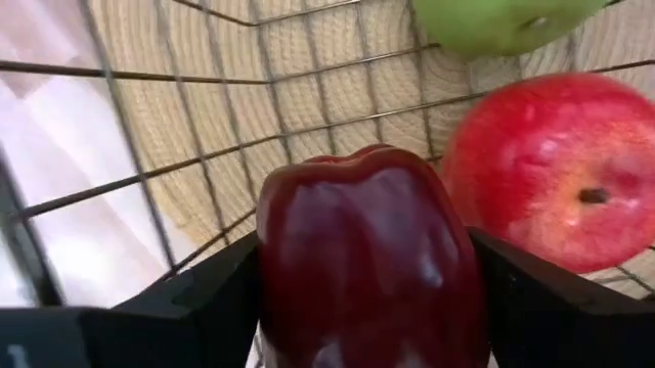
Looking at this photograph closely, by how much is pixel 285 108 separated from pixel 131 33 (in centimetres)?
8.9

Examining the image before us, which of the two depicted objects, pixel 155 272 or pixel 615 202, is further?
pixel 155 272

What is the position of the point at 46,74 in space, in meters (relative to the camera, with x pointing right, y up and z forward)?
(-0.153, 0.060, 0.178)

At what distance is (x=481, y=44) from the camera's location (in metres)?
0.133

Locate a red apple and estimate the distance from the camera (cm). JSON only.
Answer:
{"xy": [558, 168], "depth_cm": 11.1}

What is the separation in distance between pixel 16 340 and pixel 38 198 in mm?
210

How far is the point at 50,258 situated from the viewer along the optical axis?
0.659ft

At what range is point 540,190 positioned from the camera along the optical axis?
0.371 ft

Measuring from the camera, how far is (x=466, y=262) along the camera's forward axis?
0.258 ft

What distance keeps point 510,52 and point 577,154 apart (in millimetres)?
56

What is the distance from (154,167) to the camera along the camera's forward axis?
187 millimetres

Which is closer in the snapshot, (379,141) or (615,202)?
(615,202)

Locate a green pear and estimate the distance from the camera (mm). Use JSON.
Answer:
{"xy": [503, 20], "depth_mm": 120}

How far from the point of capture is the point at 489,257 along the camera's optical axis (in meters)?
0.086

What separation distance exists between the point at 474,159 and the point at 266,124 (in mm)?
107

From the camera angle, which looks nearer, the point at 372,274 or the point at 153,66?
the point at 372,274

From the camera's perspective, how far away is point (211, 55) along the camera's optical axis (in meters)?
0.174

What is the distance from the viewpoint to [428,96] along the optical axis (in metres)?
0.175

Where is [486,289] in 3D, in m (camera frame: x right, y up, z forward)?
(0.041, -0.027, 0.087)

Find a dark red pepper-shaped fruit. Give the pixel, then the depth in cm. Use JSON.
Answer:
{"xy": [364, 255], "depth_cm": 7.6}
